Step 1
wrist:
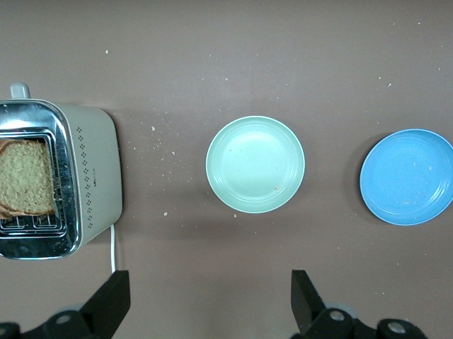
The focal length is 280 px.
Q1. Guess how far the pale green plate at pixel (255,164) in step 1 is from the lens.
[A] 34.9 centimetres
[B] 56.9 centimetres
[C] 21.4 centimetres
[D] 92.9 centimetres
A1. B

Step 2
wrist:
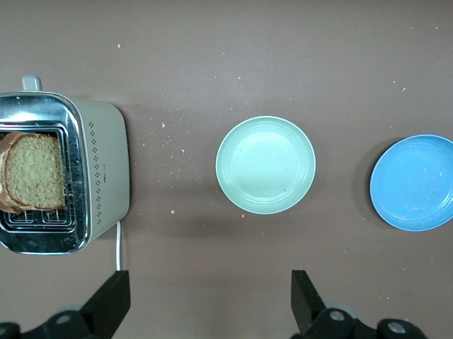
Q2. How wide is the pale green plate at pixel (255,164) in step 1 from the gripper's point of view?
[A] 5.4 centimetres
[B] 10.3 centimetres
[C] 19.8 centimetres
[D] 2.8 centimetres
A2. C

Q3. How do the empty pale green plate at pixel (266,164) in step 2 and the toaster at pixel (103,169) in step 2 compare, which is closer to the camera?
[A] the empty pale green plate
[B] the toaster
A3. B

